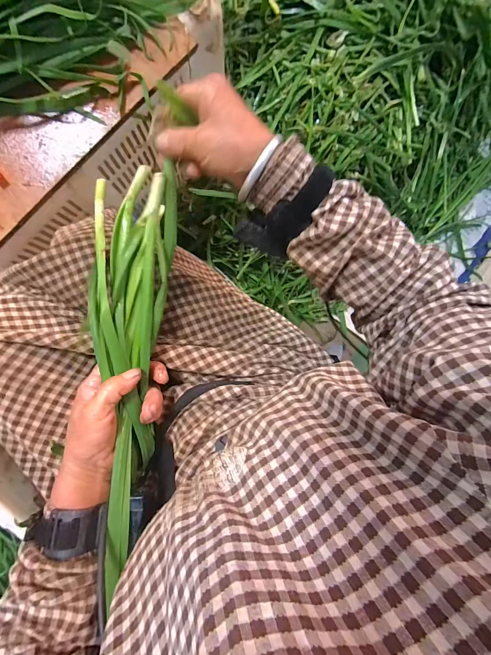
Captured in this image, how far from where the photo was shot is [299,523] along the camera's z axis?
0.570ft

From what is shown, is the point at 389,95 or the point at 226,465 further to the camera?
the point at 389,95

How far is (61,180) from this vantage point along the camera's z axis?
1.148 feet

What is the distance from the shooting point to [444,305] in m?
0.242

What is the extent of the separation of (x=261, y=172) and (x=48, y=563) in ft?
1.221

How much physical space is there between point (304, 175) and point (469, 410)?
0.677ft

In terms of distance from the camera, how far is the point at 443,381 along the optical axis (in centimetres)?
18.7

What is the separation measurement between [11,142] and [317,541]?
487 millimetres

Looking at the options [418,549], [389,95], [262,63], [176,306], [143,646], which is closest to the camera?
[418,549]

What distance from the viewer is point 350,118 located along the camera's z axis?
0.490 meters

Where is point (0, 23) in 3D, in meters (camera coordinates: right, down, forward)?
(-0.241, -0.299, 0.288)

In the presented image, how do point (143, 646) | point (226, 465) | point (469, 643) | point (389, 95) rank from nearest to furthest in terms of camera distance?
point (469, 643) < point (143, 646) < point (226, 465) < point (389, 95)

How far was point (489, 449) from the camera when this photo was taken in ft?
0.441

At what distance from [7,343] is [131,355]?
12.9cm

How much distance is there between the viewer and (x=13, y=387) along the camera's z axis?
0.996 feet

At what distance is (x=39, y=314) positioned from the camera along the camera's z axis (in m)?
0.327

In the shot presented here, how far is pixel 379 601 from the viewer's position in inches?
5.15

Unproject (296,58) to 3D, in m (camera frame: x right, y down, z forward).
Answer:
(0.084, -0.443, 0.482)

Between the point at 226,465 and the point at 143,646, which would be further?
the point at 226,465

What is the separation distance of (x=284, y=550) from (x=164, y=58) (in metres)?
0.498

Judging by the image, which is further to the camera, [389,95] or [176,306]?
[389,95]

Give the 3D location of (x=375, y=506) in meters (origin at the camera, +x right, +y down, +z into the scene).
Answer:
(0.068, 0.093, 0.152)

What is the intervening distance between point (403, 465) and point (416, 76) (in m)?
0.682
